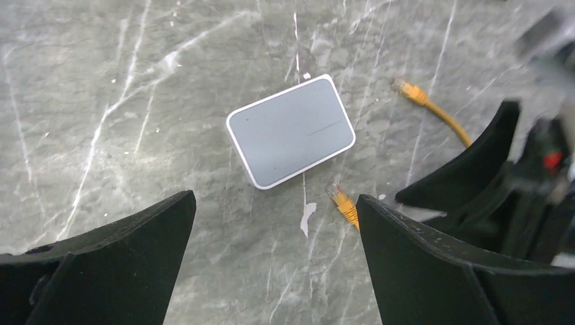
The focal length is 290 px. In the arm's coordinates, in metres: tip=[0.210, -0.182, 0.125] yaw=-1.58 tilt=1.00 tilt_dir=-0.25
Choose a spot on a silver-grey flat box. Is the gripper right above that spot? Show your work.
Silver-grey flat box: pixel (290, 131)
Spot straight below the gripper: (235, 192)
Error right in the image ≈ 0.041 m
Error up in the image ≈ 0.053 m
Image right, in the arm's axes = (cos(yaw), sin(yaw)) = (cos(-1.58), sin(-1.58)) = (-0.009, -1.000)
Image up, in the arm's axes = (-sin(yaw), cos(yaw)) = (1.000, -0.009)
Move = error right × image right + error up × image up = 0.041 × (-0.009, -1.000) + 0.053 × (1.000, -0.009) = (0.053, -0.041) m
Goal = tip + move = (0.210, -0.182) + (0.053, -0.041) = (0.263, -0.223) m
Length of the move = √(0.053² + (-0.041)²) = 0.067 m
Lined up (within 0.02 m)? 0.067 ≥ 0.02, so no
